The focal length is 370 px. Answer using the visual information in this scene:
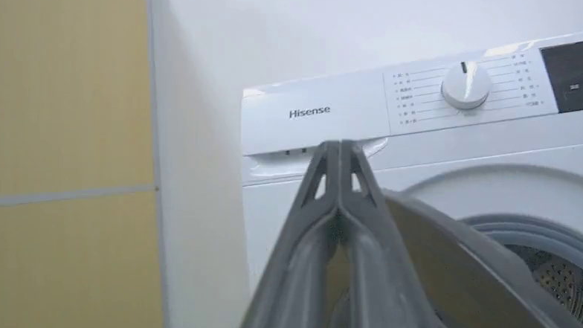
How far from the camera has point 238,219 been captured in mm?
1034

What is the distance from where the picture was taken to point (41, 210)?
2.640ft

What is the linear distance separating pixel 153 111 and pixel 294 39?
0.465m

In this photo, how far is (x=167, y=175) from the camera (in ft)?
3.611

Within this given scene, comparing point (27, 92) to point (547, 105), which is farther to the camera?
point (27, 92)

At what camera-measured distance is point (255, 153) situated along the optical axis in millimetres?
497

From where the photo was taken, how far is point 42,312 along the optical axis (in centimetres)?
80.6

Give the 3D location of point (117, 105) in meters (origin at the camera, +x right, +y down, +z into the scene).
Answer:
(-0.442, -0.152, 0.979)

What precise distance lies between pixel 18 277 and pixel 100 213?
0.208 meters

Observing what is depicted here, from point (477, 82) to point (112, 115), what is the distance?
2.871 ft

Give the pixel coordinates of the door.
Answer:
[484, 286]

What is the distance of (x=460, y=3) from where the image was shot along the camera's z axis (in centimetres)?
78.3

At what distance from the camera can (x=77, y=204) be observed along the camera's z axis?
882 millimetres

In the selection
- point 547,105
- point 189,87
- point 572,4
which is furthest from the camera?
point 189,87

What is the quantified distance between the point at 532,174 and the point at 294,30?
0.712 meters

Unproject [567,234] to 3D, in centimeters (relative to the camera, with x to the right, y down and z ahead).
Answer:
(30.8, 8.2, 37.2)

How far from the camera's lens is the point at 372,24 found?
0.857 meters

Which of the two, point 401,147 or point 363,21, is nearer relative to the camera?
point 401,147
